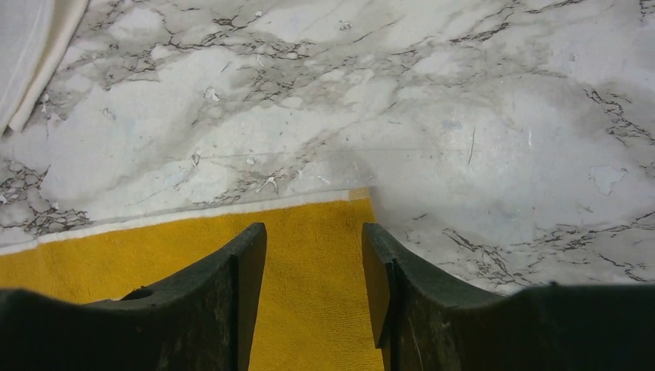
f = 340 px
camera-to-point at (19,113) minus camera-to-point at (560,335)?
229 millimeters
camera-to-point at (42,35) minus camera-to-point at (456,249)?
59 millimeters
camera-to-point at (169,211) minus camera-to-point at (249,318)?
121 millimeters
